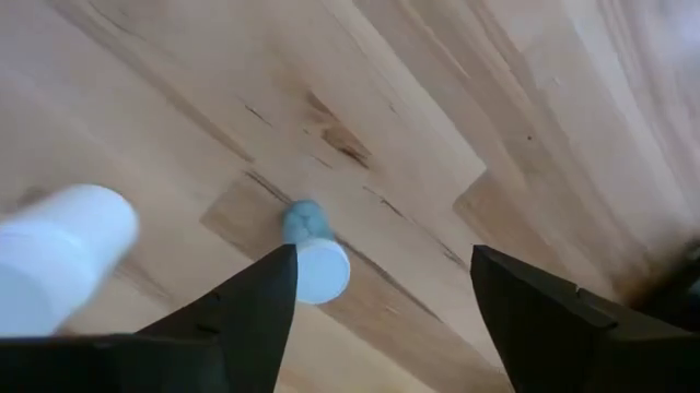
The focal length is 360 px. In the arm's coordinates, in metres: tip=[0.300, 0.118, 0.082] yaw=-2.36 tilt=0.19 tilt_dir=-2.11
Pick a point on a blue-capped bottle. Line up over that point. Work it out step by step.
Blue-capped bottle: pixel (315, 253)
Going straight down, the gripper lands at: (343, 181)
Error right in the picture ≈ -0.021 m
Error up in the picture ≈ -0.011 m
Picture right, in the arm's axes = (cos(yaw), sin(yaw)) = (cos(-2.36), sin(-2.36)) = (-0.710, -0.704)
Picture up, in the arm's axes = (-sin(yaw), cos(yaw)) = (0.704, -0.710)
Move = error right × picture right + error up × picture up = -0.021 × (-0.710, -0.704) + (-0.011) × (0.704, -0.710) = (0.007, 0.023) m
New position = tip + move = (0.300, 0.118) + (0.007, 0.023) = (0.307, 0.141) m
Length of the move = √(0.007² + 0.023²) = 0.024 m
Lined up before the move (within 0.02 m)? 0.024 ≥ 0.02, so no
